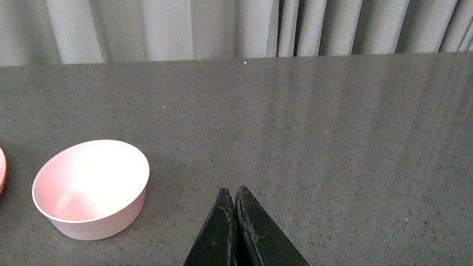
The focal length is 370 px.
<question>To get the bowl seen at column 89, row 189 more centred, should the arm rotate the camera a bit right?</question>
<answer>No.</answer>
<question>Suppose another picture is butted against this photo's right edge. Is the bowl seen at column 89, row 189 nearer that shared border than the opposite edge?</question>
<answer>No.</answer>
